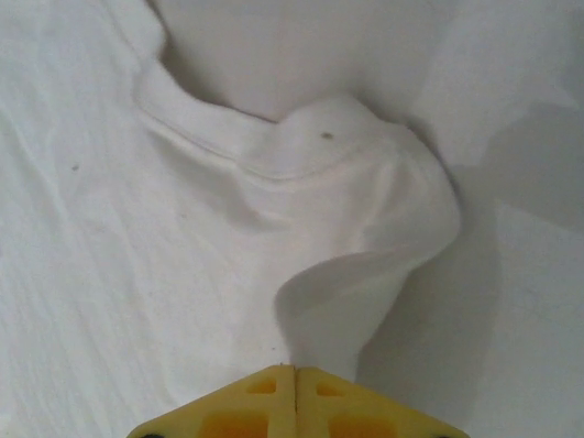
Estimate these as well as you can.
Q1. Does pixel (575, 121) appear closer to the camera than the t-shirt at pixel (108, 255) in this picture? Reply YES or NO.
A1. YES

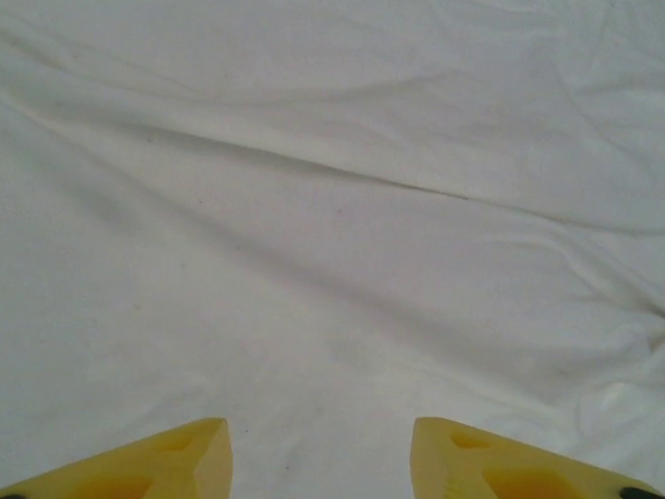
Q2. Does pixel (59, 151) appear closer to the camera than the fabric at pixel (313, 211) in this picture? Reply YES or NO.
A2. YES

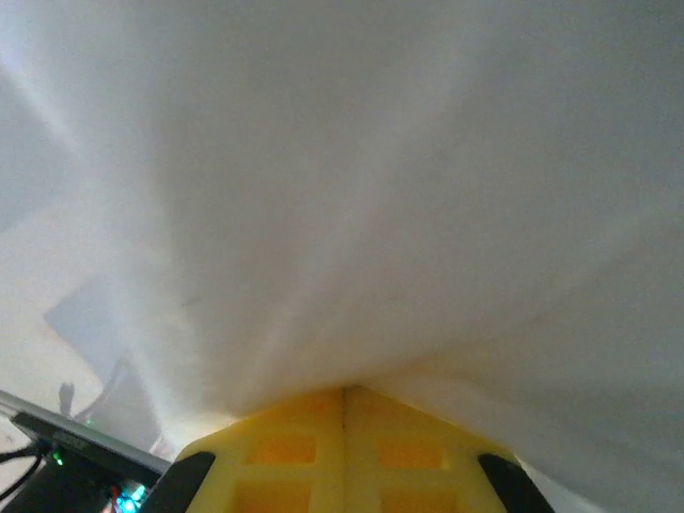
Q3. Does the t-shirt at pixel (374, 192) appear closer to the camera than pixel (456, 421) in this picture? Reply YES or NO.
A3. YES

